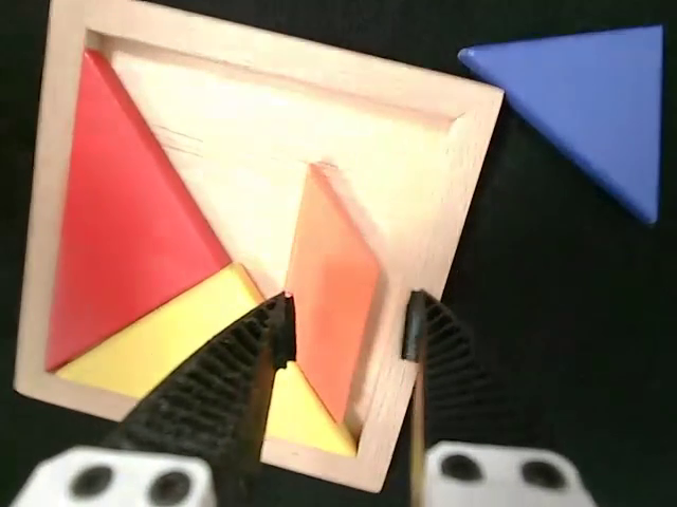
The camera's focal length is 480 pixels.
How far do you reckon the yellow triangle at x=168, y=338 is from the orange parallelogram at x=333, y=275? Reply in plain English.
The yellow triangle at x=168, y=338 and the orange parallelogram at x=333, y=275 are 0.056m apart.

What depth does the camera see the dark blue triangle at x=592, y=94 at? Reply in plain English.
The depth of the dark blue triangle at x=592, y=94 is 0.127m.

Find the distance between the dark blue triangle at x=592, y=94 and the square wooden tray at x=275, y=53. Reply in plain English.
From the dark blue triangle at x=592, y=94 to the square wooden tray at x=275, y=53 it is 0.086m.

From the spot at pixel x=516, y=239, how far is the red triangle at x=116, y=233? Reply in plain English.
The distance of the spot at pixel x=516, y=239 from the red triangle at x=116, y=233 is about 0.118m.

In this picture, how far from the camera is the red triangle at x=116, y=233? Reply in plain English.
The red triangle at x=116, y=233 appears at a camera distance of 0.145m.

